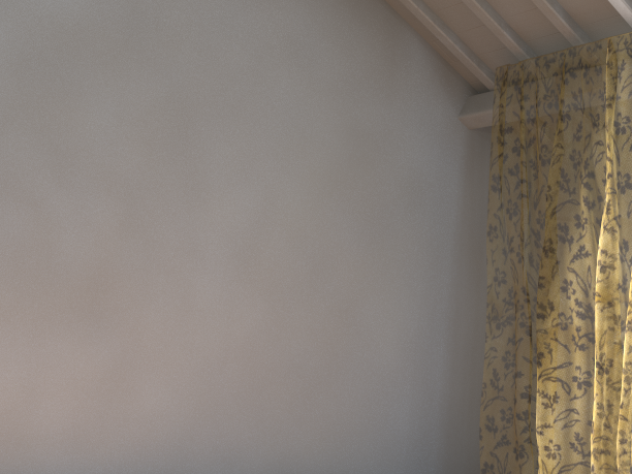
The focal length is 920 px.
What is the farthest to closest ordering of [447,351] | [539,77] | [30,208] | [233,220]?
[539,77] > [447,351] > [233,220] > [30,208]

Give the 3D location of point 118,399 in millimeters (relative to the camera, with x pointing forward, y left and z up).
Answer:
(4714, 986, -807)

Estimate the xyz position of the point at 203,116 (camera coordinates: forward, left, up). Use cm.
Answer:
(500, 61, 66)

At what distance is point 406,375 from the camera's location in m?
5.66

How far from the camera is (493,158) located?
51.8 ft

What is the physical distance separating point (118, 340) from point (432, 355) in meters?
2.03

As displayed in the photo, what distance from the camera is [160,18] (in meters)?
4.88

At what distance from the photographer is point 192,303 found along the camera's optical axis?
4937 mm

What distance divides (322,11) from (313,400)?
2.28 meters

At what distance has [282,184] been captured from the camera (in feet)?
17.2

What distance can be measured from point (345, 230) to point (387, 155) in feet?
1.87

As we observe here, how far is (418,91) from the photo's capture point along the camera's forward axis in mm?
5791

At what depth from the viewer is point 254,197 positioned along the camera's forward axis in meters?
5.15

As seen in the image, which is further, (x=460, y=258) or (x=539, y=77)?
(x=539, y=77)

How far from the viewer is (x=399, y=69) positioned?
5.71 meters

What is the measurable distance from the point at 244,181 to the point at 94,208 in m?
0.86

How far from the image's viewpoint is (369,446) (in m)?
5.50

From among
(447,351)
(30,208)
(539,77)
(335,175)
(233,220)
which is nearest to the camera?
(30,208)

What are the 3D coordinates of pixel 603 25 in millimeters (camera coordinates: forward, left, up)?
(4866, -1571, 1154)

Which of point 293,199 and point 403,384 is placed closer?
point 293,199

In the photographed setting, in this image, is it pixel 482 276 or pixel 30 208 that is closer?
pixel 30 208

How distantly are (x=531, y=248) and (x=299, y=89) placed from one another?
32.1ft

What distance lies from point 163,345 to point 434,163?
2105 millimetres
